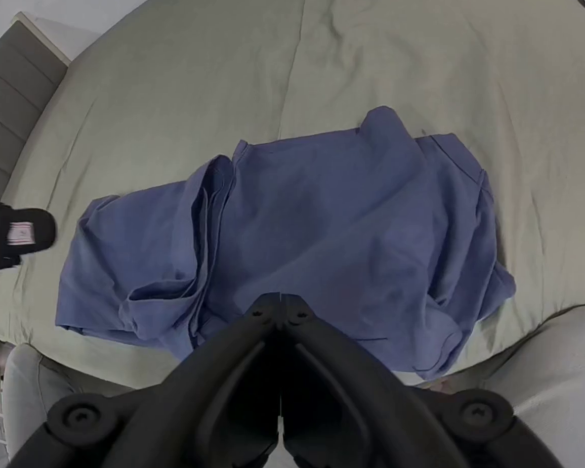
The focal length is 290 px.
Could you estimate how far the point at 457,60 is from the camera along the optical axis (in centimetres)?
22.4

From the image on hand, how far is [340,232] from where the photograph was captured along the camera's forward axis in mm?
202

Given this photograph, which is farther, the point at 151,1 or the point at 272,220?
the point at 151,1

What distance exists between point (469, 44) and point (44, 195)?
74.6 centimetres

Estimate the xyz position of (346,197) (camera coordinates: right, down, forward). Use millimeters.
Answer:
(39, -26, 206)

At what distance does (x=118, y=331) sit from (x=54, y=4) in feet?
4.426

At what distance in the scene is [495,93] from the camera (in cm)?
20.2

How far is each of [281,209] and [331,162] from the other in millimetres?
54

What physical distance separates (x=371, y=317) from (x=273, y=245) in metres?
0.089

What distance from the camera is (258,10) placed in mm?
377

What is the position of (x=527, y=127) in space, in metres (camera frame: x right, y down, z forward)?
(0.206, -0.079, 0.183)

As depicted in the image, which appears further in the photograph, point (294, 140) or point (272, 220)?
point (294, 140)

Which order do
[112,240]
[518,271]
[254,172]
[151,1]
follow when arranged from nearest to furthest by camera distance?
[518,271], [254,172], [112,240], [151,1]

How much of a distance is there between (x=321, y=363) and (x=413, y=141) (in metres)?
0.183

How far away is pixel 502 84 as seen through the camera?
7.90 inches

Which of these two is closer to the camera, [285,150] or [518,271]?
[518,271]

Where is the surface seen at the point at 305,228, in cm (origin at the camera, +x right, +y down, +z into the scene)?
(1.0, -0.4, 21.3)

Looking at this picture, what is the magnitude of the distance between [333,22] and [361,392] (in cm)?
39.1

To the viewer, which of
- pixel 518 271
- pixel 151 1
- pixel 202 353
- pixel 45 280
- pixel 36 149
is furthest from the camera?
pixel 151 1

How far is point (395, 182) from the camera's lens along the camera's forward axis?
0.637 feet

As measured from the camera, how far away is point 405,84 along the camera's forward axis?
9.34 inches

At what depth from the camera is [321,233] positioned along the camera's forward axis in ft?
0.681

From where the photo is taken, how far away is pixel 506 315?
159mm
